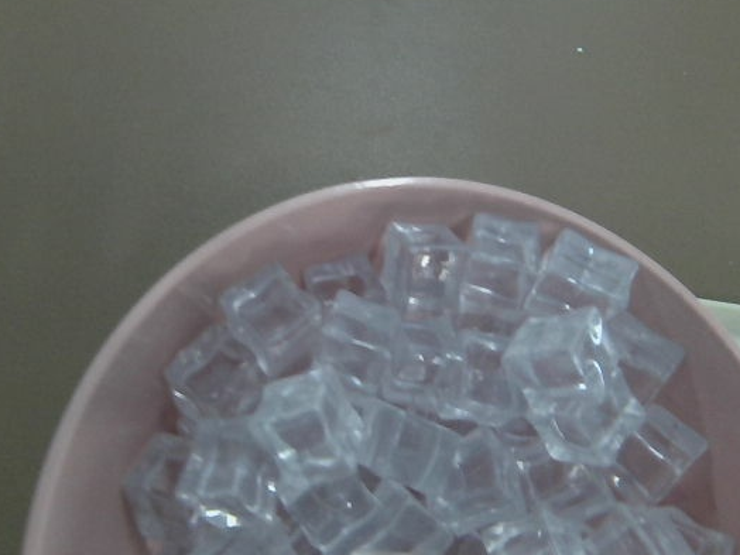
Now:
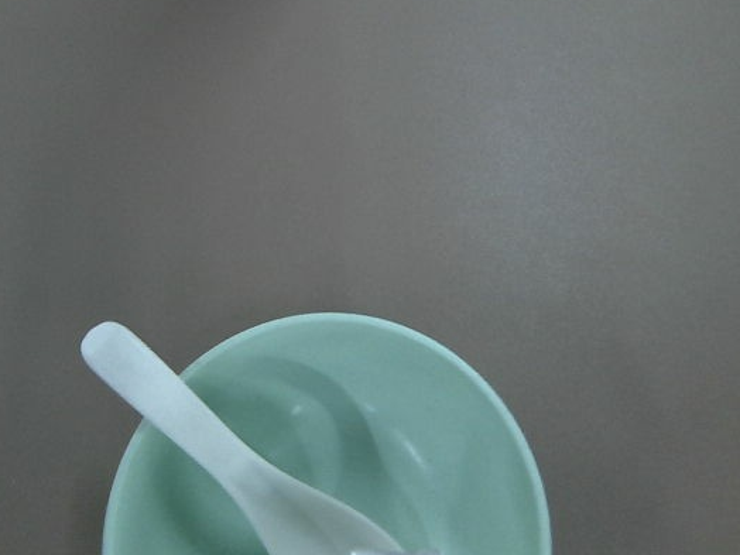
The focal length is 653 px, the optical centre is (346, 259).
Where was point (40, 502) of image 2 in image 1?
out of view
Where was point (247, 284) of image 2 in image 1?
out of view
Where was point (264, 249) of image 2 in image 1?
out of view
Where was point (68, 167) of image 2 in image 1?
out of view
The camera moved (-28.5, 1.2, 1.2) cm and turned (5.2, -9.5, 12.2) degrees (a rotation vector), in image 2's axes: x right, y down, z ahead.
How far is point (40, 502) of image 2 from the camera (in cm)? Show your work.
Same point in image 1: out of view, so can't triangulate
Depth ~ 26.1 cm
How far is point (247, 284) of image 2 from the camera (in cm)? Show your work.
Same point in image 1: out of view, so can't triangulate
Depth ~ 29.9 cm
